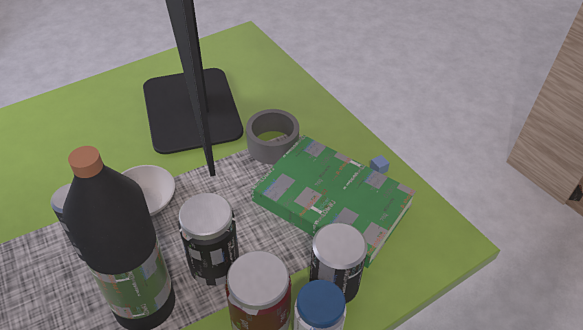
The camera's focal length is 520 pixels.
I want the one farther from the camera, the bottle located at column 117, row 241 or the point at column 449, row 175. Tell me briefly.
The point at column 449, row 175, it's more distant.

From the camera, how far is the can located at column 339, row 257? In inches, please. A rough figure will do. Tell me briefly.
27 in.

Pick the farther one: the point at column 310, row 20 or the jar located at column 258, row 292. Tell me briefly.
The point at column 310, row 20.

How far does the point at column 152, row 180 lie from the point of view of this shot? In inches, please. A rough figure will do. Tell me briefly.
Its depth is about 35 in.

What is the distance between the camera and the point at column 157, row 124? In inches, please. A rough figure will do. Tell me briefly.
Approximately 39 in.

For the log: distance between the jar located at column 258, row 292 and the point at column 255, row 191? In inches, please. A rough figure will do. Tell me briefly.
Roughly 10 in.

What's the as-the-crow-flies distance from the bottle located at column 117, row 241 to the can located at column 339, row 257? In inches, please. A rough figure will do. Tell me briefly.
Somewhere around 11 in.

